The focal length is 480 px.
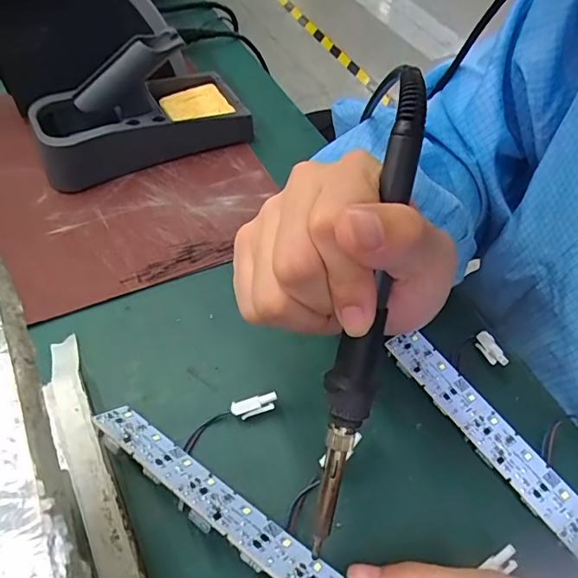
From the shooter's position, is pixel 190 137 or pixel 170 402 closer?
pixel 170 402

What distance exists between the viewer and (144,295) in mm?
328

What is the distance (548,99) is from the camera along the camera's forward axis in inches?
12.46

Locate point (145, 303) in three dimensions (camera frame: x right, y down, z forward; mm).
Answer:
(-97, 10, 325)

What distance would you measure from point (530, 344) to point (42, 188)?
15.32 inches

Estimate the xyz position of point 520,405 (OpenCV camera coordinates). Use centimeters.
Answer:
(16.5, 8.3, 34.4)

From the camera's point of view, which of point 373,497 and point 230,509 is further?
point 373,497

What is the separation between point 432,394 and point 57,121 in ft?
1.165

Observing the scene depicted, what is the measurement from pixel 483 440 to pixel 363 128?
0.190m

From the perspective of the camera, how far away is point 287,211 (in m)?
0.195

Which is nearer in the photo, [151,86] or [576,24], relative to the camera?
[576,24]

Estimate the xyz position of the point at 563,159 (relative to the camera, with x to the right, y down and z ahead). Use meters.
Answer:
(0.173, -0.082, 0.304)

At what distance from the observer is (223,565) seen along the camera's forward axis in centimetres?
23.6

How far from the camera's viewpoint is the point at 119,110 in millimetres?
394

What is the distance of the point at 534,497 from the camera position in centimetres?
24.7

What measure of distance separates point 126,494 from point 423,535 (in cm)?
15.2

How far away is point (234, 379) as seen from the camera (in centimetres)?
29.1

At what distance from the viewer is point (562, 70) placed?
0.310 m

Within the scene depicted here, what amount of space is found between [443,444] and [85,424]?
0.200 metres

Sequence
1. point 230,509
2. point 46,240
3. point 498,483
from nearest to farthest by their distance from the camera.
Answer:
point 230,509 < point 498,483 < point 46,240

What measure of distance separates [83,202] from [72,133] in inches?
2.95

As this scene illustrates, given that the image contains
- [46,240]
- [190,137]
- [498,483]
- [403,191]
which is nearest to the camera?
[403,191]

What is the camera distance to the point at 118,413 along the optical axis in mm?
269
